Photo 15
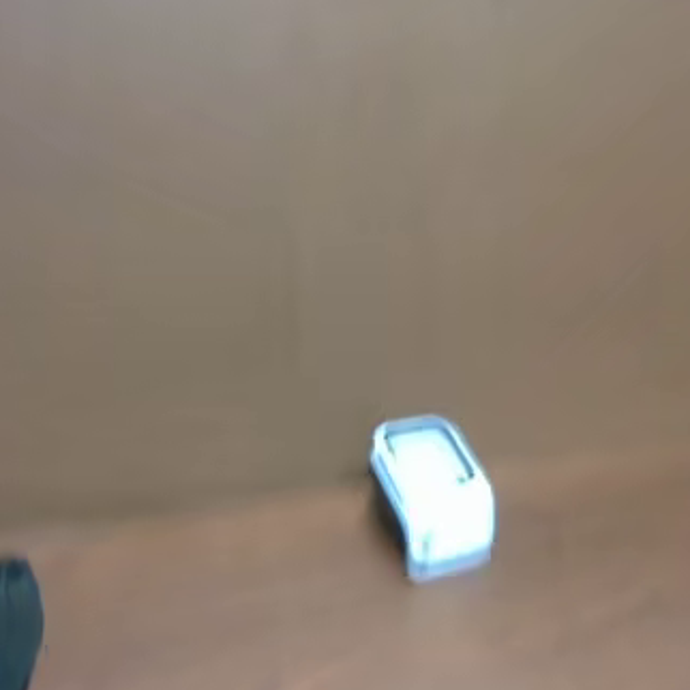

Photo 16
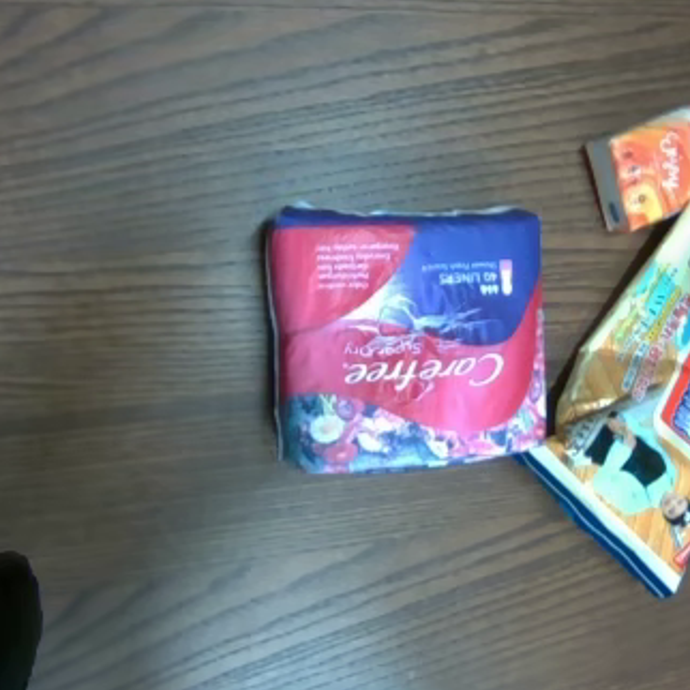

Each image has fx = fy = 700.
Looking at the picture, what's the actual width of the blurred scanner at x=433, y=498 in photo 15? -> 9.8cm
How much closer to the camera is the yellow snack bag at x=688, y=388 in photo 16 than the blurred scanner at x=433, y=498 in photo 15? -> 24.4cm
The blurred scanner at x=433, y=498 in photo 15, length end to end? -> 15.7cm
